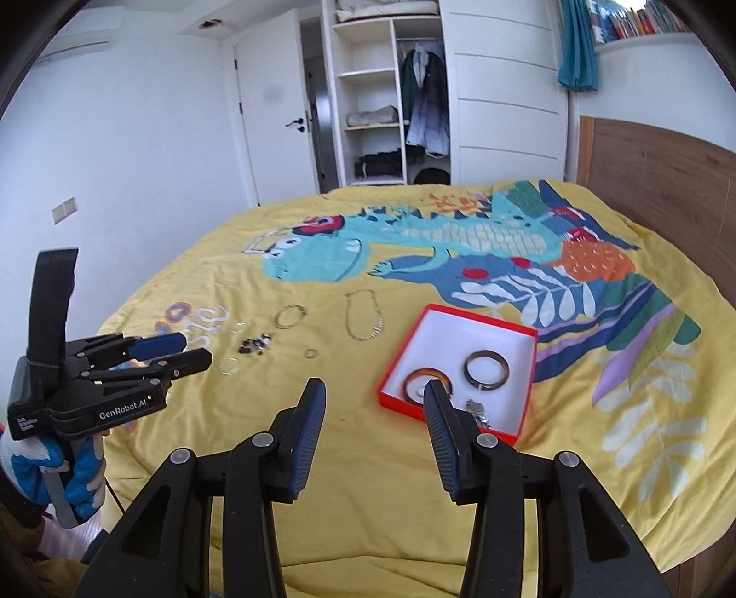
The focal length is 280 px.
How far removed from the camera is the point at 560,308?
0.495 meters

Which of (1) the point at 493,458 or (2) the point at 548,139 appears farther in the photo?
(2) the point at 548,139

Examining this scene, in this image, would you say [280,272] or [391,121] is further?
[391,121]

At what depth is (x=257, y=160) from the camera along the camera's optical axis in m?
2.069

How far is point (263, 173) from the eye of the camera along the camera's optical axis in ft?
6.966

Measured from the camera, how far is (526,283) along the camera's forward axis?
0.576 metres

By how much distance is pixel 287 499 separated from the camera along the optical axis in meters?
0.068

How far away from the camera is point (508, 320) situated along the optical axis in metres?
0.495

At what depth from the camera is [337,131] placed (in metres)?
1.421

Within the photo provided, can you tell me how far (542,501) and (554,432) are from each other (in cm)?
30.7

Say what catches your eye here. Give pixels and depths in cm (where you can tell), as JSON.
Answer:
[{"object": "dark bangle", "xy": [486, 370]}, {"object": "amber bangle", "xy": [416, 378]}, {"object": "red box", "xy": [400, 404], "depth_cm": 36.6}, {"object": "silver chain", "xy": [365, 317]}]

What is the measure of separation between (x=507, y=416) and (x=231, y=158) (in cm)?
270.8

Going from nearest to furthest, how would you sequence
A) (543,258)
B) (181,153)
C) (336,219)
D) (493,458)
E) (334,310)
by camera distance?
(493,458), (334,310), (543,258), (336,219), (181,153)

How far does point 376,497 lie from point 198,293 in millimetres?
697

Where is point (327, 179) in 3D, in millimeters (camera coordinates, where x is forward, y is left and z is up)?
(2028, 369, 1052)

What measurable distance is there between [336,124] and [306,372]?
1.532 m

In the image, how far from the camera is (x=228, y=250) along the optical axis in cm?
91.6

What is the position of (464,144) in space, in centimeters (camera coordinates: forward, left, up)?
(135.5, -51.0, 96.6)
